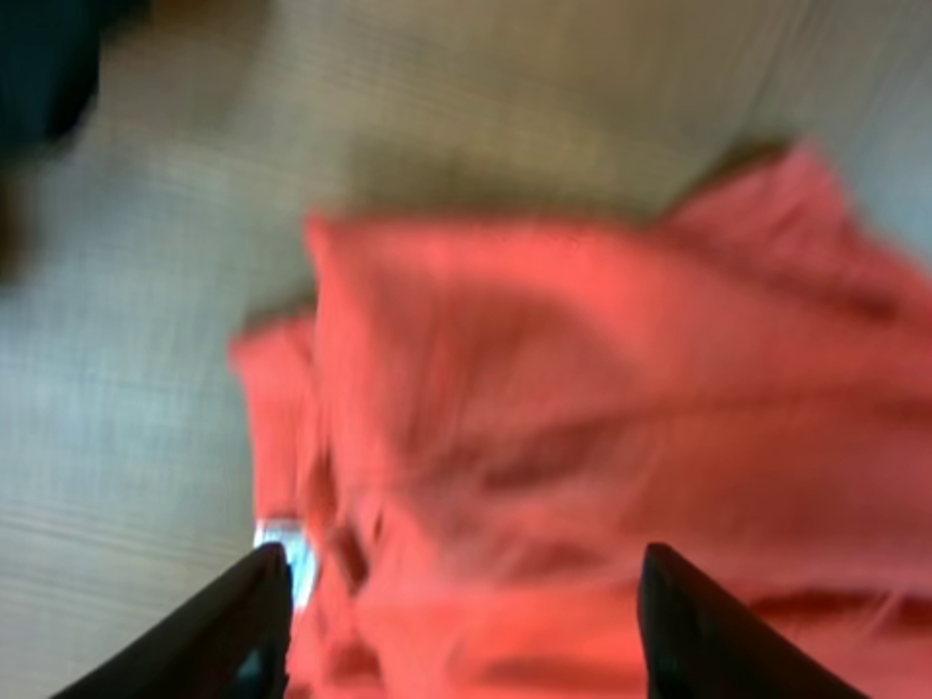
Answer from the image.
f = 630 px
Work out how far the gripper fingertips are from the red cloth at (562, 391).
Looks like 113 millimetres.
